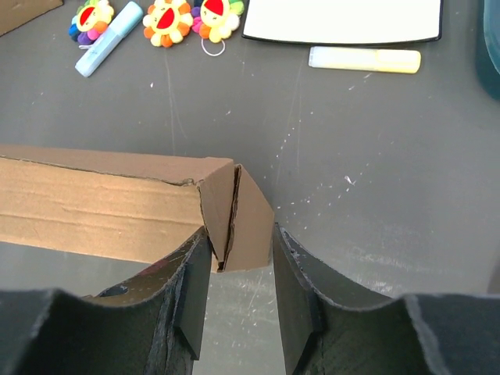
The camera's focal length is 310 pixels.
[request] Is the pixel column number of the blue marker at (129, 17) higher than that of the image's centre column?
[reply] no
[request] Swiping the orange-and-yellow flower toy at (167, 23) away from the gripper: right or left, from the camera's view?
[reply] left
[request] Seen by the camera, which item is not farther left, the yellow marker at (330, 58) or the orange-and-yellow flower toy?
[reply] the yellow marker
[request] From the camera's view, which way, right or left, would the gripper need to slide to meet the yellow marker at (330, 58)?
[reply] right
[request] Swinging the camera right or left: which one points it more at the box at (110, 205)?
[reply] left
